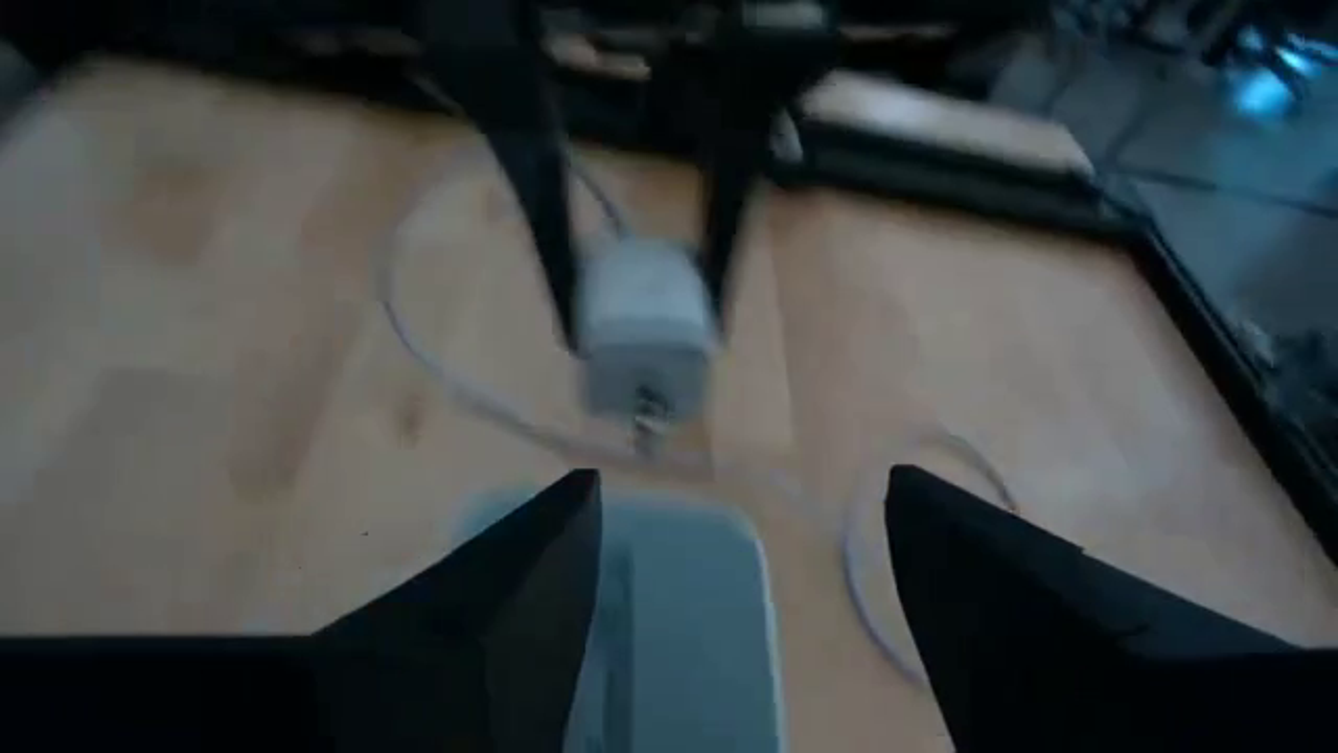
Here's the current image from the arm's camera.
In reality, the small white charger block near (x=649, y=341) is 3.3 centimetres wide.
The image puts the small white charger block near (x=649, y=341) at a depth of 15.6 centimetres.
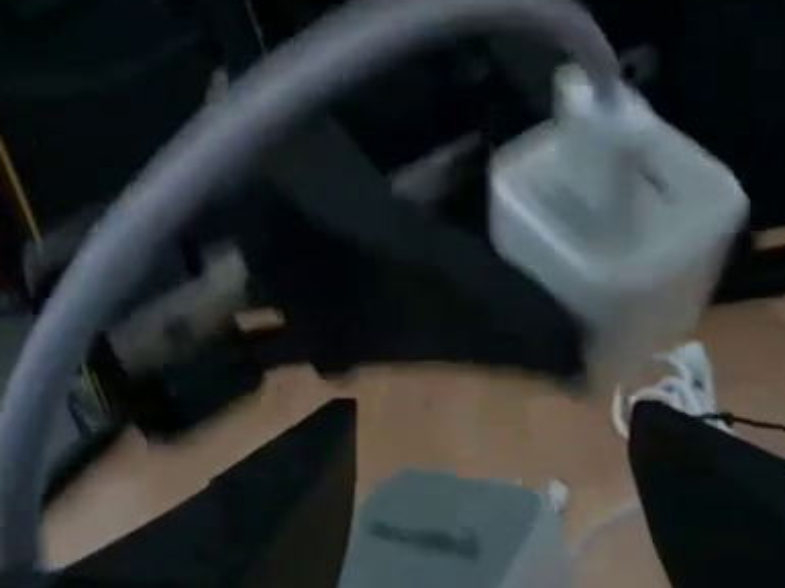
The image puts the small white charger block near (x=620, y=207) at a depth of 9.9 centimetres.
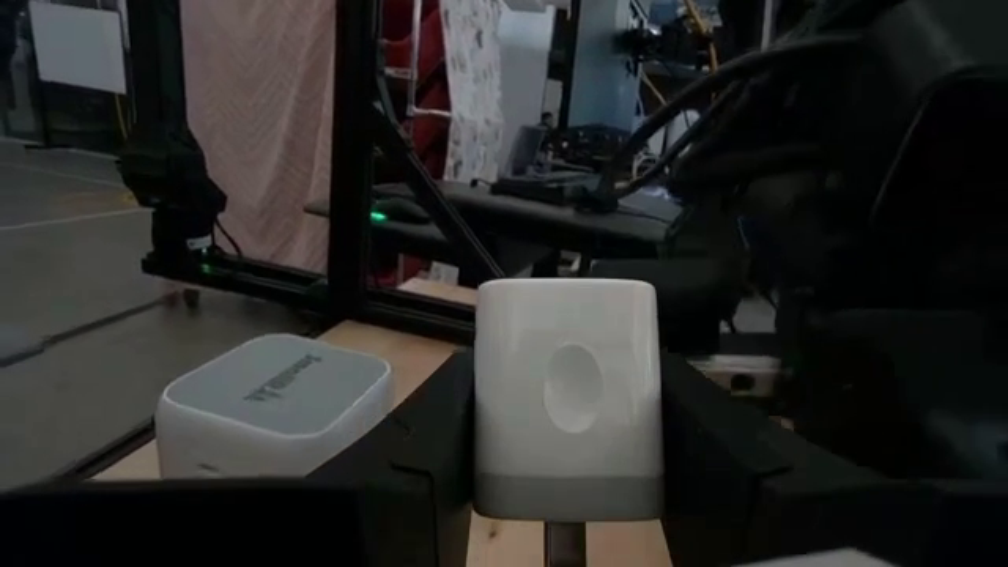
The image puts the small white charger block near (x=569, y=372) at a depth of 8.3 centimetres.
